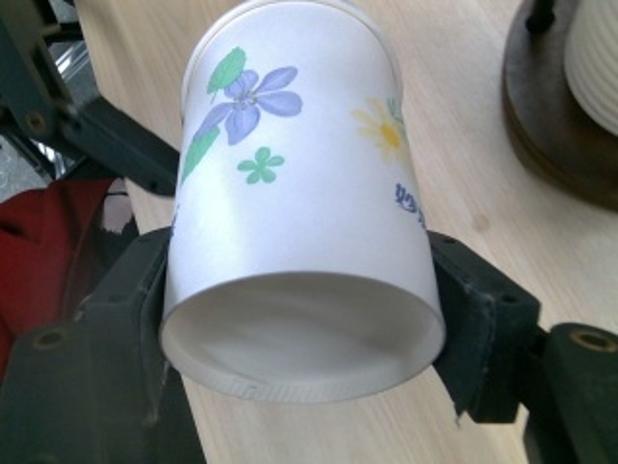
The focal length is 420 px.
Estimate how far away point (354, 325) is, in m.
0.07
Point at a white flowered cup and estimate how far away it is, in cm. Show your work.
Location: (304, 318)
Edge pixels: (176, 201), (418, 201)
Apparent size = 418 - 176 = 242 px
Actual size ≈ 4.4 cm
Depth = focal length · actual size / apparent size = 420 · 4.4 / 242 = 7.6 cm
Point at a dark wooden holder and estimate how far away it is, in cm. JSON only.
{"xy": [611, 171], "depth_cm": 12.8}
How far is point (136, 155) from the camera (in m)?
0.12
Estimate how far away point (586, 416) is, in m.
0.05
